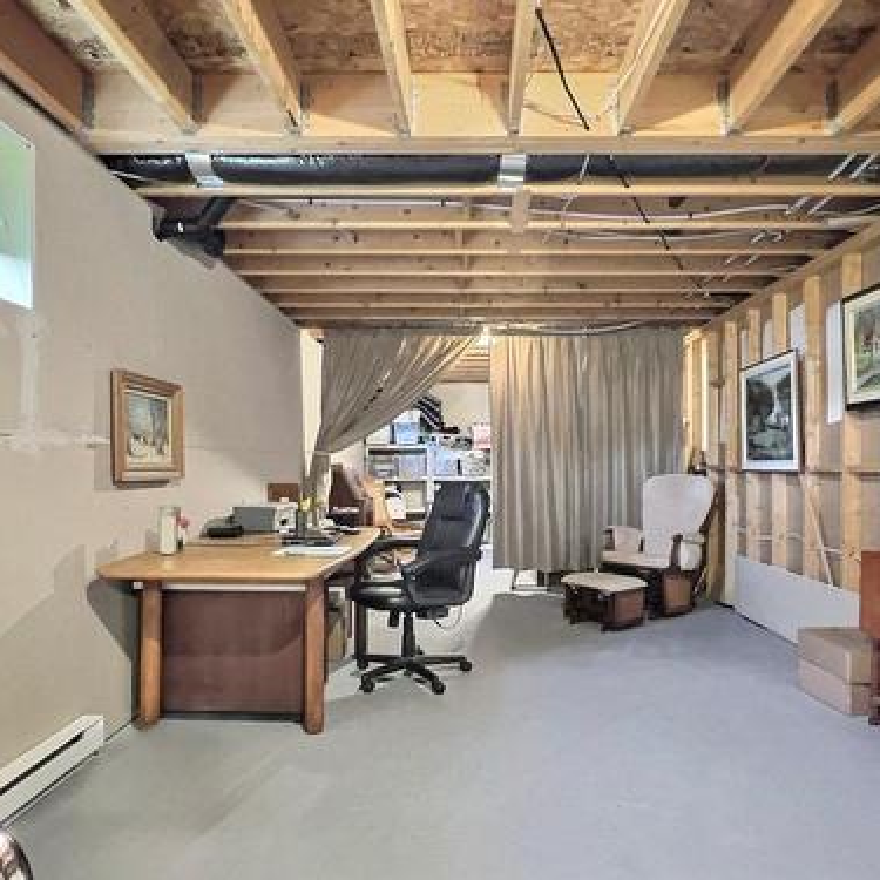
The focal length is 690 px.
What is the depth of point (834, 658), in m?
3.348
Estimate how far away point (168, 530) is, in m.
3.273
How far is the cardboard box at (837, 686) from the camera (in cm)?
328.7
